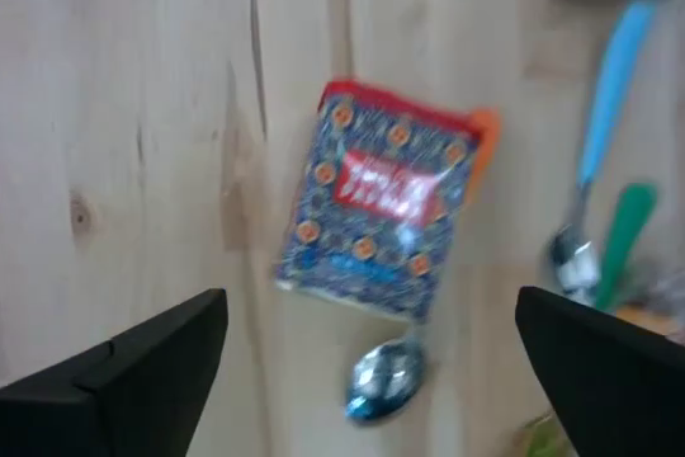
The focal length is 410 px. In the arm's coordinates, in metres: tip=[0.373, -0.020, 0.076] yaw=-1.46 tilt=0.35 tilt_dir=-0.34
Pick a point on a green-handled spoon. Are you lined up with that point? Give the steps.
Green-handled spoon: at (638, 196)
Where the gripper would land: (345, 280)
Offset right in the picture ≈ 0.168 m
Offset up in the picture ≈ 0.035 m
Picture right, in the arm's axes = (cos(yaw), sin(yaw)) = (cos(-1.46), sin(-1.46)) = (0.111, -0.994)
Picture up, in the arm's axes = (-sin(yaw), cos(yaw)) = (0.994, 0.111)
Move = offset right · picture right + offset up · picture up = 0.168 · (0.111, -0.994) + 0.035 · (0.994, 0.111) = (0.053, -0.163) m
New position = tip + move = (0.373, -0.020) + (0.053, -0.163) = (0.426, -0.183) m
Distance to move = √(0.053² + (-0.163)²) = 0.171 m
Lined up (within 0.02 m)? 0.171 ≥ 0.02, so no
